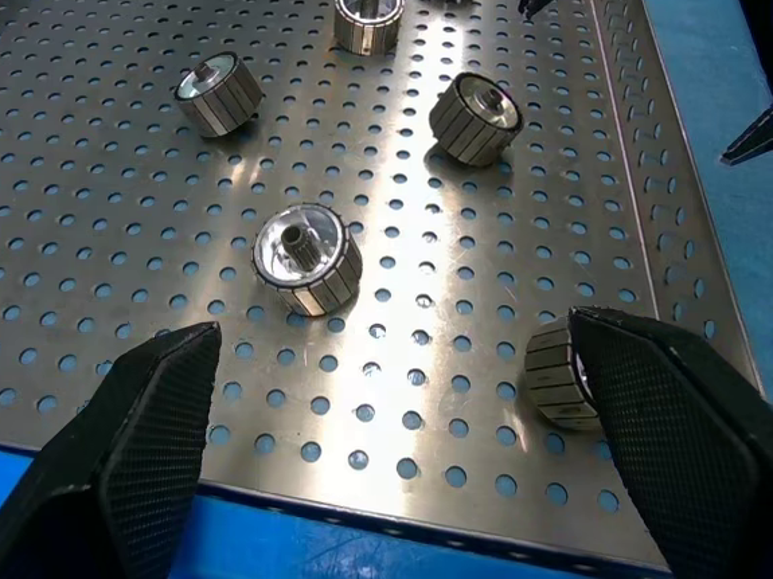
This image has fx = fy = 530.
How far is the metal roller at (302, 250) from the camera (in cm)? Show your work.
True size: about 4.1 cm
Edges: (270, 218), (349, 297)
Size in the image = sqrt((349 - 270)^2 + (297 - 218)^2) = 112 px
Distance from the camera = focal length * true size / size in the image = 530 * 4.1 / 112 = 19.4 cm
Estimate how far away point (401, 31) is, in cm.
30.7
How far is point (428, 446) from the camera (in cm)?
17.3
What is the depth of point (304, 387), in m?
0.184
